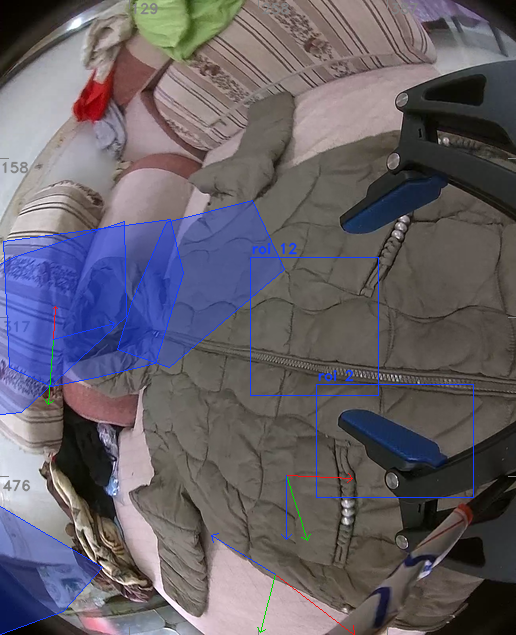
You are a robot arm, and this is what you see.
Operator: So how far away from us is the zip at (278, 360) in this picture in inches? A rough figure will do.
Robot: 10 in
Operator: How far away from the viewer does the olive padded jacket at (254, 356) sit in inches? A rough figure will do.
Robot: 10 in
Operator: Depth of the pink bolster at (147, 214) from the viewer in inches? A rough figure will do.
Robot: 22 in
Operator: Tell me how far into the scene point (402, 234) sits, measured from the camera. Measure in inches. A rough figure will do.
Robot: 7 in
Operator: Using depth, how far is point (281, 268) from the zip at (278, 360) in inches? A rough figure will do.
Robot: 4 in
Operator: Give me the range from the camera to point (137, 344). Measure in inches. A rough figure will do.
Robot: 16 in
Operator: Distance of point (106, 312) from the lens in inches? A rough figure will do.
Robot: 18 in
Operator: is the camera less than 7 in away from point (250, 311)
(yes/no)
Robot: No
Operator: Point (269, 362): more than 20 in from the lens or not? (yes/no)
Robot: No
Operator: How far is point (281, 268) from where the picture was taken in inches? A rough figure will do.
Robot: 11 in
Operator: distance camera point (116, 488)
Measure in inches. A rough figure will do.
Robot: 18 in
